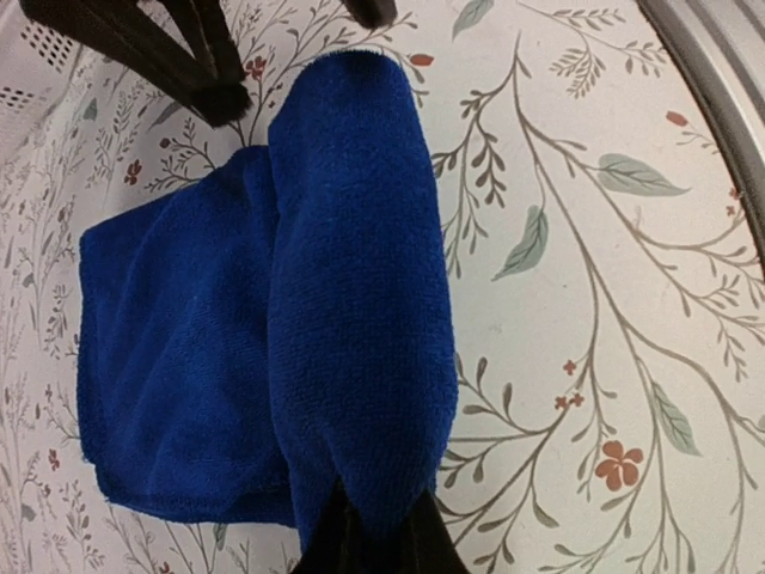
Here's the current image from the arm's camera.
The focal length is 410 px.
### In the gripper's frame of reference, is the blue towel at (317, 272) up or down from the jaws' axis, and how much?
up: 2.0 inches

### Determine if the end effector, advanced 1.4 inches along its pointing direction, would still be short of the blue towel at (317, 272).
no

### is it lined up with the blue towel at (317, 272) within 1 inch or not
no

